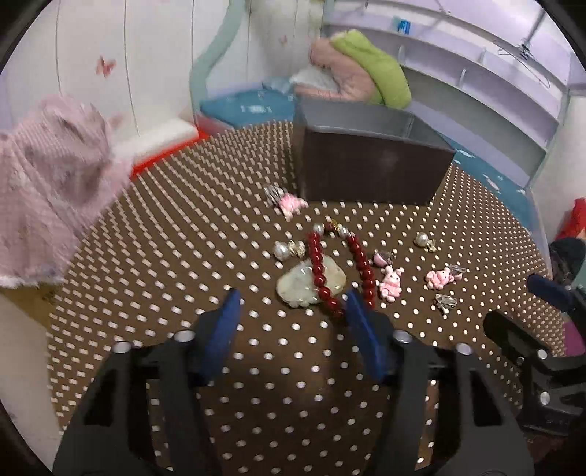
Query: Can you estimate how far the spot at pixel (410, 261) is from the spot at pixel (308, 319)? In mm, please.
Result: approx. 93 mm
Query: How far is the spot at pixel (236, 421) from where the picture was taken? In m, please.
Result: approx. 0.083 m
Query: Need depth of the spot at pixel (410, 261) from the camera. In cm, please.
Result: approx. 15.8 cm
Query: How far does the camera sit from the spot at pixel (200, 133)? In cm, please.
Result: approx. 104.9 cm
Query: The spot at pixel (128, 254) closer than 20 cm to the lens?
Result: yes
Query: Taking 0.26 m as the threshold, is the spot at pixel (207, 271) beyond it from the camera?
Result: no
